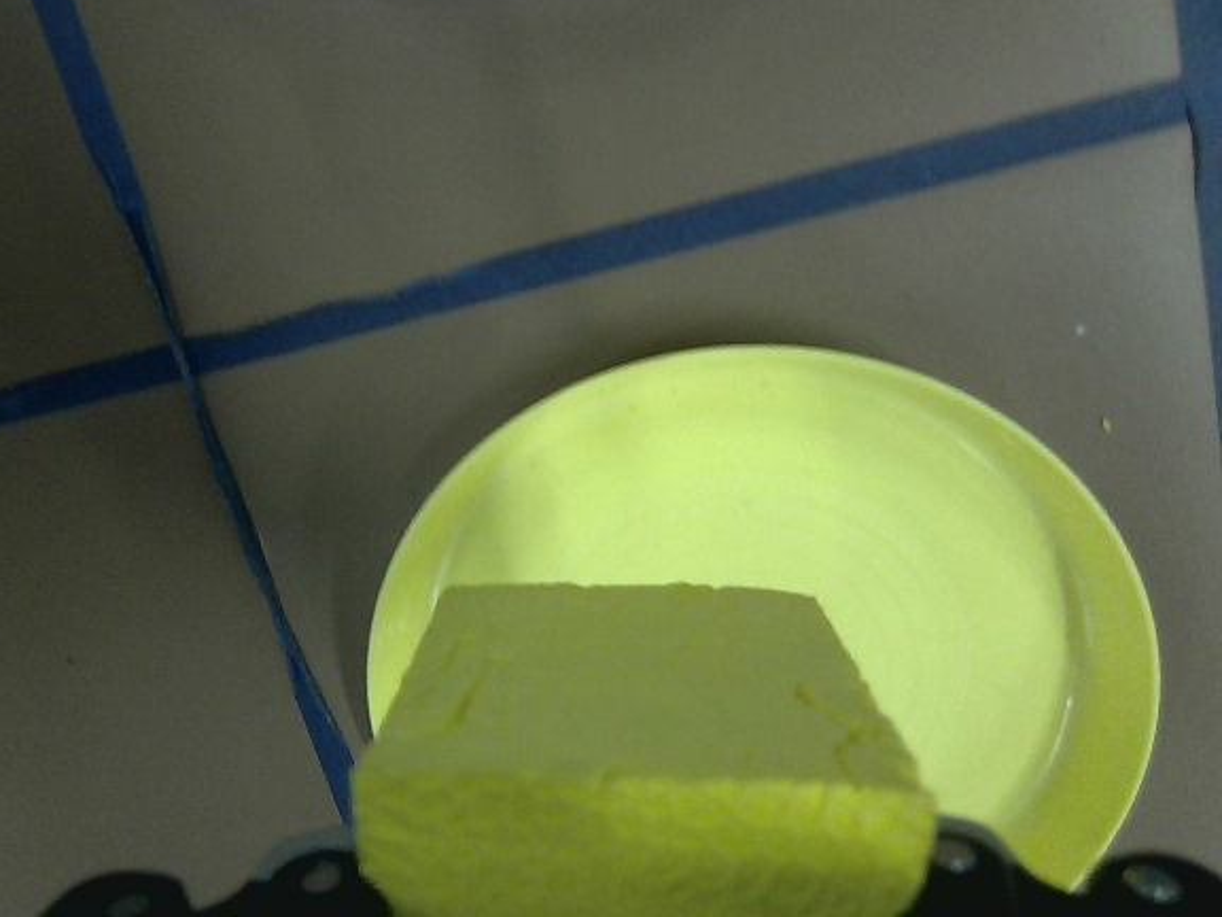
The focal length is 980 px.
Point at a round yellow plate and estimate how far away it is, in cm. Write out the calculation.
Pixel: (843, 480)
Opposite edges: (430, 499), (1157, 667)
Size in pixels = √((1157 − 430)² + (667 − 499)²) = 746 px
Physical size ≈ 17.8 cm
Depth = focal length × physical size ÷ size in pixels = 980 × 17.8 ÷ 746 = 23.4 cm
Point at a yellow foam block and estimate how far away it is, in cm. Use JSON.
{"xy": [739, 784], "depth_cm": 10.4}
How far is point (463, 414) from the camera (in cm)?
24.5
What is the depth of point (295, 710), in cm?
27.8
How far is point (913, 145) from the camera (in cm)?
21.5
